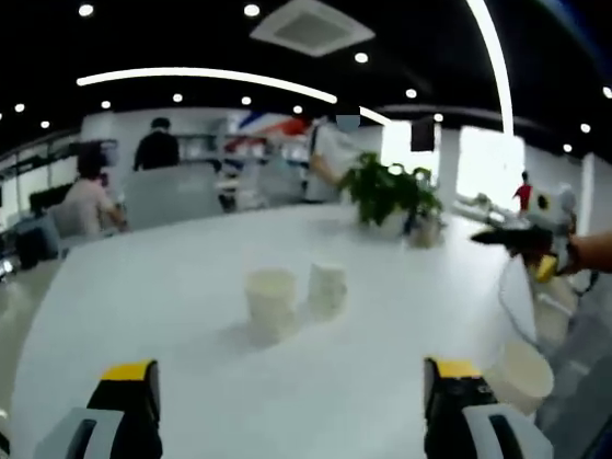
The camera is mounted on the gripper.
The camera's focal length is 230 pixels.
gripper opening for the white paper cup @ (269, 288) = 5.7 centimeters.
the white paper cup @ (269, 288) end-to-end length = 10.1 centimeters.
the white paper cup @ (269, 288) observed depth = 30.0 centimeters.
